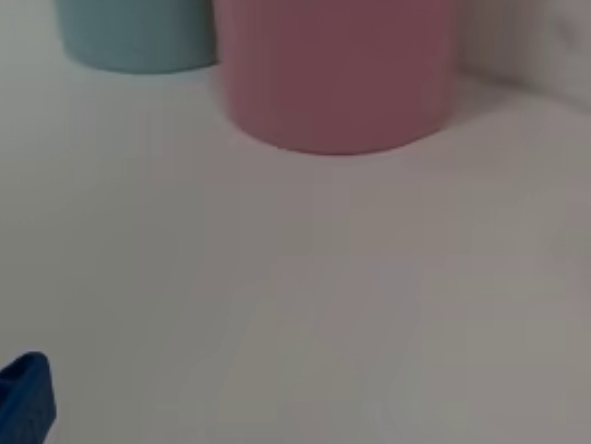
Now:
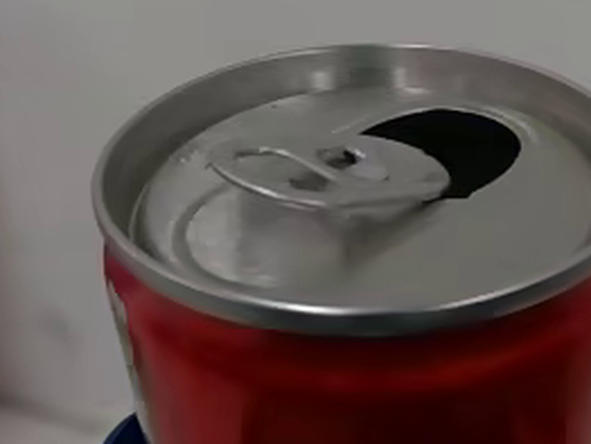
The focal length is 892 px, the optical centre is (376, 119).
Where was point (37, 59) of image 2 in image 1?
out of view
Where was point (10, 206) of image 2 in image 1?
out of view
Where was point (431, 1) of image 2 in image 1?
out of view
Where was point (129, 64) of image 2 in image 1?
out of view
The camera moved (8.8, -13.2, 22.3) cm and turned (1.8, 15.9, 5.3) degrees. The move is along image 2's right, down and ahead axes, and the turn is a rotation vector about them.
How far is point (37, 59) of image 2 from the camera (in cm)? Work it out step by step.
Same point in image 1: out of view, so can't triangulate
Estimated depth ≈ 31.6 cm
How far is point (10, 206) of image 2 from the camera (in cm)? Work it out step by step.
Same point in image 1: out of view, so can't triangulate
Estimated depth ≈ 35.0 cm
